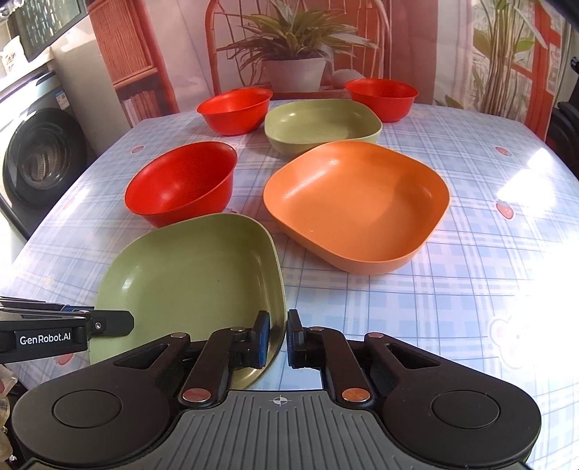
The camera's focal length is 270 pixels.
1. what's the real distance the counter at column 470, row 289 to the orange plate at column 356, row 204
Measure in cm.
About 13.3 cm.
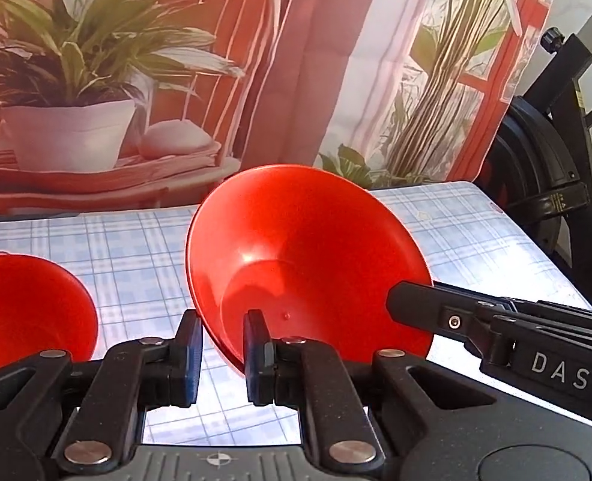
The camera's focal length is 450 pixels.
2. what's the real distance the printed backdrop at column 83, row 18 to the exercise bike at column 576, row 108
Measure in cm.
About 88.5 cm.
